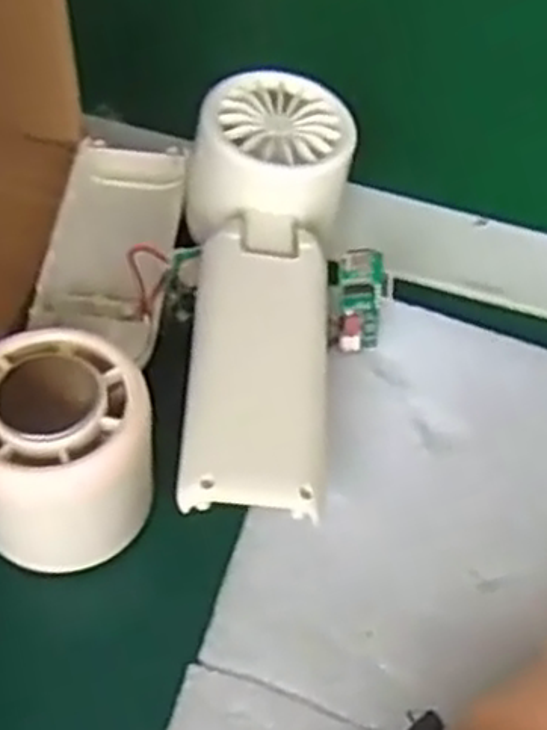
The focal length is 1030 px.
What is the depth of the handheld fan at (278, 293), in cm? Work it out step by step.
Opposite edges: (281, 70), (238, 506)
Actual size ≈ 14.6 cm
Size in pixels = sqrt((281 - 238)^2 + (506 - 70)^2) = 438 px
Distance = focal length * actual size / size in pixels = 1030 * 14.6 / 438 = 34.3 cm
